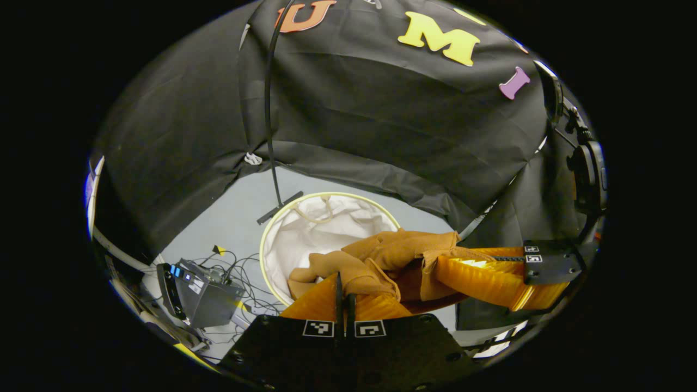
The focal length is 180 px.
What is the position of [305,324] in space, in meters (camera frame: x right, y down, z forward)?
(-0.021, 0.071, 0.064)

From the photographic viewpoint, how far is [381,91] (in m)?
0.539

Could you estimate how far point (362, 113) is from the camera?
25.04 inches

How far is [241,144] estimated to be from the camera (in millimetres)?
851

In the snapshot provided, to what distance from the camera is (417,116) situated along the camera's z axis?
588 mm

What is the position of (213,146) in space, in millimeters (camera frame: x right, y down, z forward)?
(-730, -330, 689)

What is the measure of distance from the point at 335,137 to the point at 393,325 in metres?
0.810

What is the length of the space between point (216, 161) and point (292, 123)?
514mm

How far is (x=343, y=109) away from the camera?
63.7 centimetres

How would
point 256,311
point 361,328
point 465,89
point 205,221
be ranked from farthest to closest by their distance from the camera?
point 205,221 → point 256,311 → point 465,89 → point 361,328

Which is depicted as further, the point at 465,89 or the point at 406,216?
the point at 406,216

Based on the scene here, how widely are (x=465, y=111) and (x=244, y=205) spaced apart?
117.3 centimetres

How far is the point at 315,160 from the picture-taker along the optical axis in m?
0.882

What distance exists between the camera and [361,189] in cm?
91.4

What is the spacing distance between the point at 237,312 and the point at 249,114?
111.0 centimetres

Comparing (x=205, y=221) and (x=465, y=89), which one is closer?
(x=465, y=89)

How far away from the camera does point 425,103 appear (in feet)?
1.755
